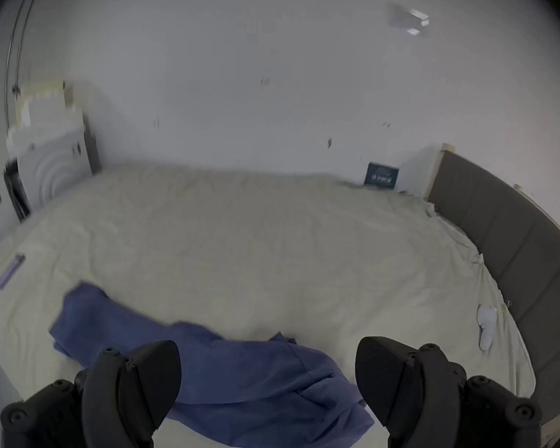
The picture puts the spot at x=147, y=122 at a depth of 0.995 m.
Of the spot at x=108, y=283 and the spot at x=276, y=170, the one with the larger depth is the spot at x=276, y=170.
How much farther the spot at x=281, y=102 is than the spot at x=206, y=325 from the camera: 0.595 m.
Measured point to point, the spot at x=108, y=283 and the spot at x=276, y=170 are 0.781 m apart.
